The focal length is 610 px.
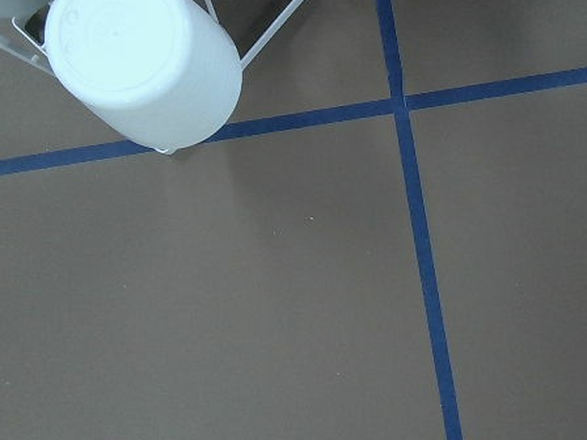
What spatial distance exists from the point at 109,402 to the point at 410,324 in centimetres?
19.8

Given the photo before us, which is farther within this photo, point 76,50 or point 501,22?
point 501,22

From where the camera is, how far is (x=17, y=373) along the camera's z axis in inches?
15.80

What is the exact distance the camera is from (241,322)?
39.3cm

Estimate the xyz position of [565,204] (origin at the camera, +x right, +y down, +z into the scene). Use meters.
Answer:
(0.172, -0.009, 0.381)

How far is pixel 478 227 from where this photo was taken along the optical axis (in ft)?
1.260

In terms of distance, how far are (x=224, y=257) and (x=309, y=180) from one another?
7.4cm

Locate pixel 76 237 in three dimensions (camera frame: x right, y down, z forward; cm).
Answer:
(-13.9, 1.1, 39.8)

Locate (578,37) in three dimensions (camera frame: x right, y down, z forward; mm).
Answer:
(182, -117, 379)

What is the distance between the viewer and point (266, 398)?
0.393 meters

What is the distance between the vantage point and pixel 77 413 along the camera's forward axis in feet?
1.310

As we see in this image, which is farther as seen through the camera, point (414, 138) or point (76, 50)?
point (414, 138)

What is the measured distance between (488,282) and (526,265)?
1.04 inches

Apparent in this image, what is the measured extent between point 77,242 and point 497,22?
30.4 cm

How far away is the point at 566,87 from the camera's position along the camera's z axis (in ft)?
1.246

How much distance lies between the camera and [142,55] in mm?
230

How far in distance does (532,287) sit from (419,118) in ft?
0.421

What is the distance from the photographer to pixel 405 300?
0.387 metres

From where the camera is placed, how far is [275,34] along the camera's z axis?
15.35 inches

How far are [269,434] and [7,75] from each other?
0.286 metres
